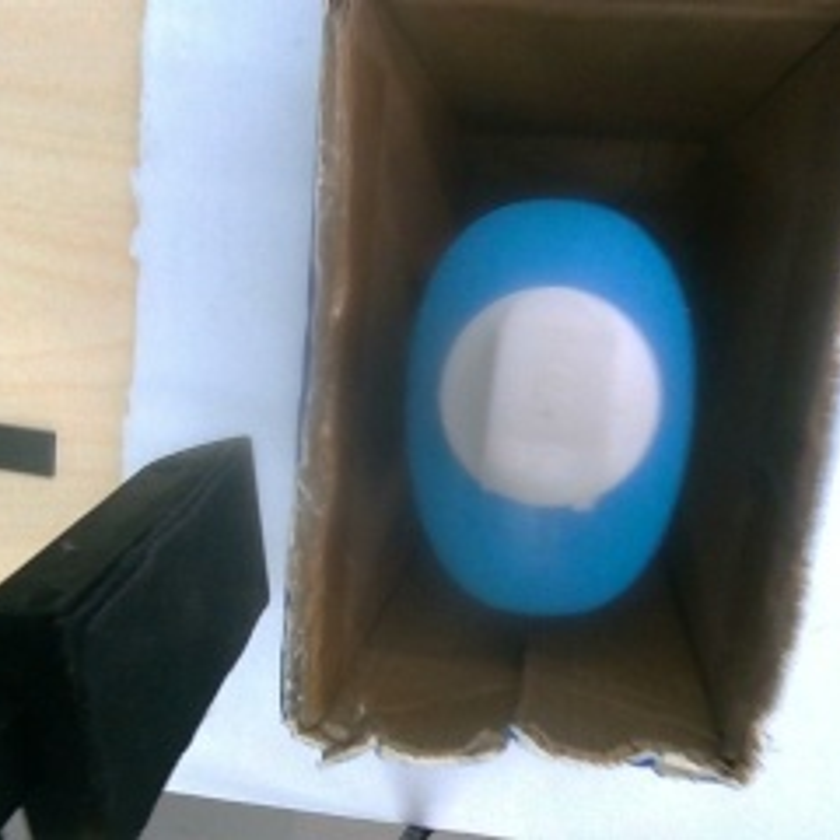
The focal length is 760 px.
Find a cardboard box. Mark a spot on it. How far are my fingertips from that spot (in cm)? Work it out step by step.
Where the fingertips would meet: at (573, 471), depth: about 11.4 cm
Cardboard box: at (694, 113), depth: about 22.7 cm
Ahead = object depth - fingertip depth = 22.7 - 11.4 = 11.3 cm
Right of the fingertips: about 4.6 cm
Down from the fingertips: about -10.0 cm
Distance = sqrt(ahead^2 + right^2 + down^2) = sqrt(11.3^2 + 4.6^2 + (-10.0)^2) = 15.8 cm
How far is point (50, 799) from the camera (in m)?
0.06
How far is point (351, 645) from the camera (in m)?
0.18
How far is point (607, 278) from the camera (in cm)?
12.6
